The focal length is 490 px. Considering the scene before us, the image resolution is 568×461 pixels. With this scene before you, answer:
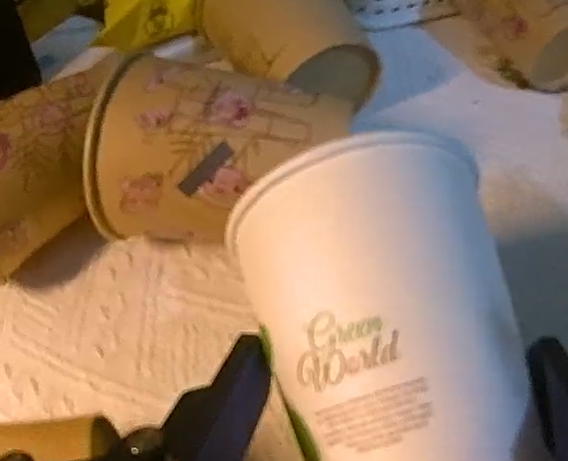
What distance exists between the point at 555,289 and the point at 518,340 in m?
0.079

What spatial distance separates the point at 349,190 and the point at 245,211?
0.086 ft

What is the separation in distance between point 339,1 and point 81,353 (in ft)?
0.579

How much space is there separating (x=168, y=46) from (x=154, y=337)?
0.148m

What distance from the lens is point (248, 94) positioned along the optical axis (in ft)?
0.497

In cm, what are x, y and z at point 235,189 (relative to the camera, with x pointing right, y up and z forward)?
(-1.5, 1.3, 15.0)

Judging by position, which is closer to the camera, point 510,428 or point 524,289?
point 510,428

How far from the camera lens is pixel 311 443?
9.7cm

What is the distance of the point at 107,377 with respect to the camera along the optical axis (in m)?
0.160

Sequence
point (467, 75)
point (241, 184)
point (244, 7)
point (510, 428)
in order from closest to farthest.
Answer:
point (510, 428) < point (241, 184) < point (244, 7) < point (467, 75)

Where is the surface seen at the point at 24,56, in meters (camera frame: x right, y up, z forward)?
(-0.133, 0.083, 0.207)

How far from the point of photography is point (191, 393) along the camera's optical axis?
0.312ft

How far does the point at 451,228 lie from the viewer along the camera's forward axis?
98 millimetres

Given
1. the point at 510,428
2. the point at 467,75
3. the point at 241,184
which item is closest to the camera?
the point at 510,428

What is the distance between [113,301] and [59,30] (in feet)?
0.622

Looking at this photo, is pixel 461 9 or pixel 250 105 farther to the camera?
pixel 461 9

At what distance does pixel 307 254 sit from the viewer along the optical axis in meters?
0.099

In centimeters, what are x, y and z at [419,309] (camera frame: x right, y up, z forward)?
(2.6, -1.5, 9.1)

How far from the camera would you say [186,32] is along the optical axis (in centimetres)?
23.2

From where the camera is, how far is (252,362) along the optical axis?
10.7cm

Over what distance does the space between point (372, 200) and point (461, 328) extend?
32 mm

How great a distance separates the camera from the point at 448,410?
85mm
